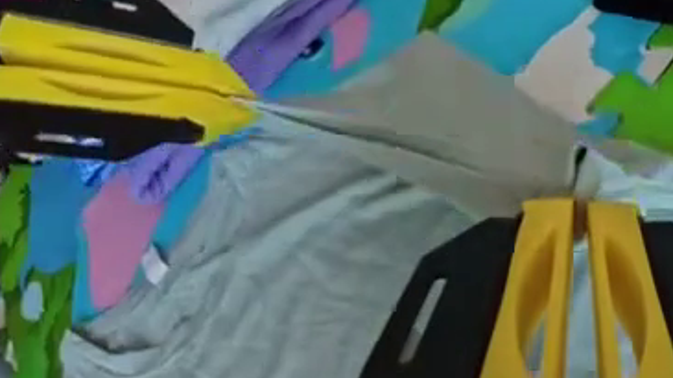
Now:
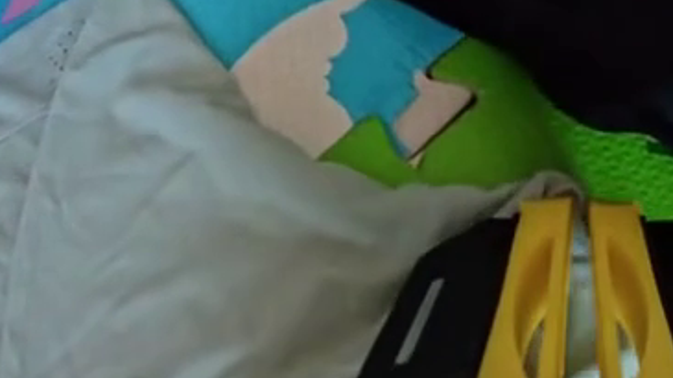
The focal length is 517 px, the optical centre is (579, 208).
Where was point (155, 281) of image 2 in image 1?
[517, 163]
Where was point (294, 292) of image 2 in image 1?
[605, 152]
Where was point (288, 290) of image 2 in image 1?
[602, 151]
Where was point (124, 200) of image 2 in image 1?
[485, 130]
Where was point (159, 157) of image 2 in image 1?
[503, 107]
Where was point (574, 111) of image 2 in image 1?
out of view
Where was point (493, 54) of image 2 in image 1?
out of view
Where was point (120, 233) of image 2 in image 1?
[487, 146]
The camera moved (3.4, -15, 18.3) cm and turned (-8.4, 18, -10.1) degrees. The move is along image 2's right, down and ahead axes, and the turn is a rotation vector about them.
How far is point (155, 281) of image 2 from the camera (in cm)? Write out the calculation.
Match in image 1: (517, 163)
Lens distortion: too large to triangulate
Depth by eye ≈ 19.5 cm
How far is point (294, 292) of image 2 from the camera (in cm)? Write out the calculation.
Match in image 1: (605, 152)
Lens distortion: too large to triangulate
Depth by eye ≈ 21.1 cm
